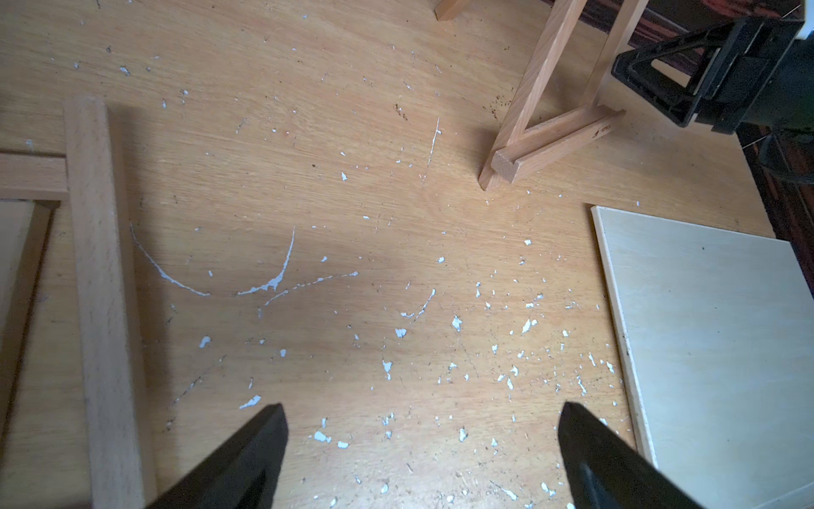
Lining the jaws up with the easel at (524, 149) requires a translation of 9.8 cm right and 5.3 cm up.
The gripper's remaining advance to be level with the easel at (524, 149) is 21.1 cm.
